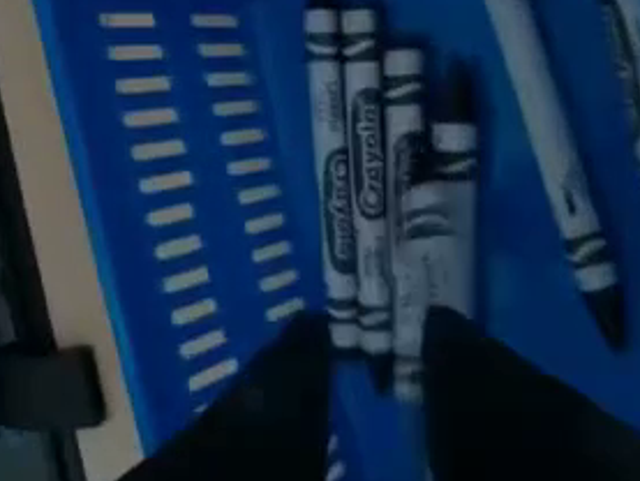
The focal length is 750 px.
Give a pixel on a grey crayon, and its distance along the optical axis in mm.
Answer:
(421, 255), 164 mm

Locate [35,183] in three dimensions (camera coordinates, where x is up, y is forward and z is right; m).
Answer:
(0.019, 0.243, -0.093)

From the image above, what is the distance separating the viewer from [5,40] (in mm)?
237

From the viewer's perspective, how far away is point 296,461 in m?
0.066

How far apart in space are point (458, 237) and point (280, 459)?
0.335 ft

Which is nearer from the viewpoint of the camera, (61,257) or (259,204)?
(259,204)

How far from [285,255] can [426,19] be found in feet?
0.211

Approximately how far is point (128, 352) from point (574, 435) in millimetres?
101

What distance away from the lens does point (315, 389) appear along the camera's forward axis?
0.081m

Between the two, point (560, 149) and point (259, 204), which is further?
point (259, 204)

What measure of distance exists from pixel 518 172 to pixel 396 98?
0.030m

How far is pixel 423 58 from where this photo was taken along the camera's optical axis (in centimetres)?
15.9

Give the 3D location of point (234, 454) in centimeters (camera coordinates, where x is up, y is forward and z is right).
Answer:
(-1.8, 6.5, -0.7)

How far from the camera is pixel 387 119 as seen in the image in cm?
16.4

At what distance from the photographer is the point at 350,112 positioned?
0.549 ft

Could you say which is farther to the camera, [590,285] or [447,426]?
[590,285]

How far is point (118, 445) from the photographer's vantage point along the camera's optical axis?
0.809ft

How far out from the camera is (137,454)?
0.794 ft
